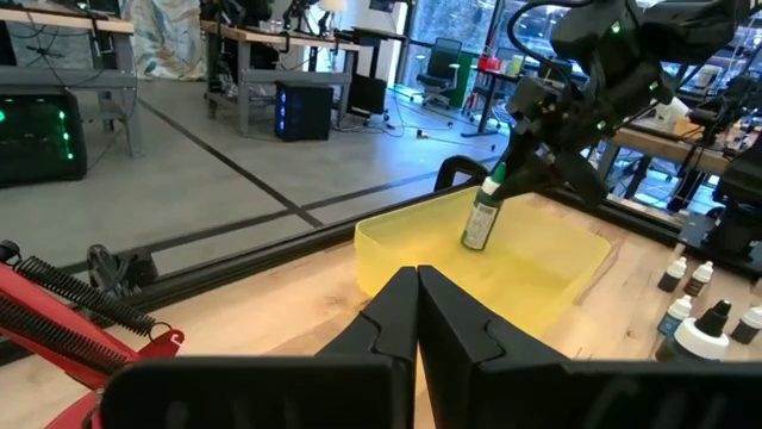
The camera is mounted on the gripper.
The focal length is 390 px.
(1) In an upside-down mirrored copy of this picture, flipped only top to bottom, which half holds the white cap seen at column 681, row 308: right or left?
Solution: Right
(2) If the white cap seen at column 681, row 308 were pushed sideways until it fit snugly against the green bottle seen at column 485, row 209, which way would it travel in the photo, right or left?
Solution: Left
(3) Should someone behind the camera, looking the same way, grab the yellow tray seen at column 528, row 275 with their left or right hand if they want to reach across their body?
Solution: Left
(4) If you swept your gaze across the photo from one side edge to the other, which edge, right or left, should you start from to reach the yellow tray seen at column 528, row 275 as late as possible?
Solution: Left
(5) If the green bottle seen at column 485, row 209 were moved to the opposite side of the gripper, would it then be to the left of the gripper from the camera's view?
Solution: Yes
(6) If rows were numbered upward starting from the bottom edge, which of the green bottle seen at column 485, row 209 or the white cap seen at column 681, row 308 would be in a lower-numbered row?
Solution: The white cap
